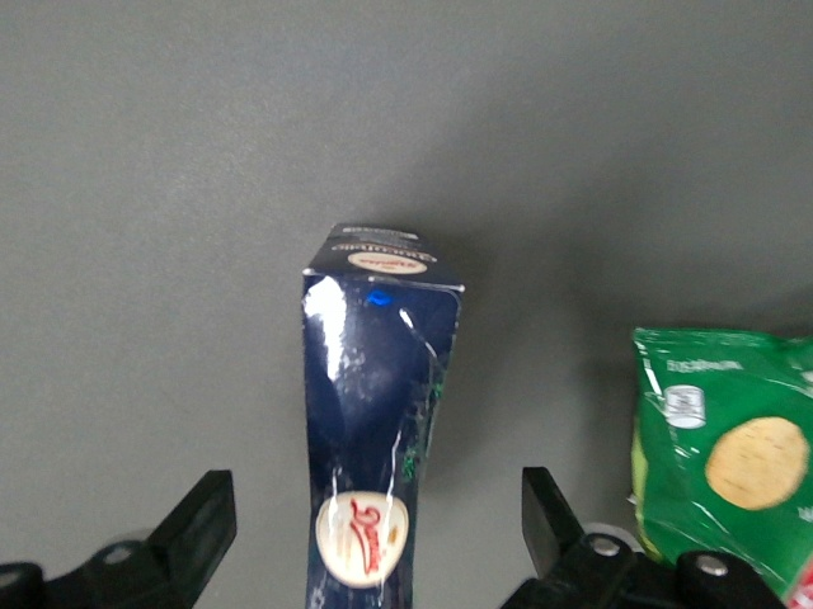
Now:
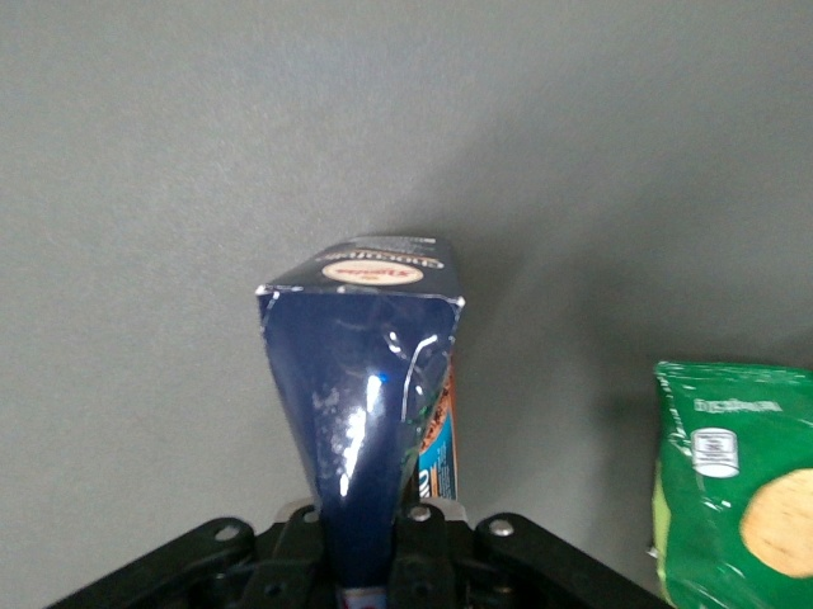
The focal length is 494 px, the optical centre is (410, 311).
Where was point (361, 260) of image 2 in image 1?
moved
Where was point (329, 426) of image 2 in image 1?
moved
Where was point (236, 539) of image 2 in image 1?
on the gripper
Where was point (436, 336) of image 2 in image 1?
moved
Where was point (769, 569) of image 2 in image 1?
moved
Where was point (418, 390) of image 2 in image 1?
moved
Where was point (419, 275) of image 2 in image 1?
moved
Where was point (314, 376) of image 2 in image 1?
moved
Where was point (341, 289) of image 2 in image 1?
moved
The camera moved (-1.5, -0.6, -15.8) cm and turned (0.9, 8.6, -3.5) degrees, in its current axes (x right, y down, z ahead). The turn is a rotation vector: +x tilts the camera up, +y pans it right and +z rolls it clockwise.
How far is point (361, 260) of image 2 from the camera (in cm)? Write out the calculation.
Same point in image 1: it moved, so can't triangulate
Depth ≈ 13.4 cm
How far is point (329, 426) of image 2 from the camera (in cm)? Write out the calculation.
Same point in image 1: it moved, so can't triangulate
Depth ≈ 10.1 cm
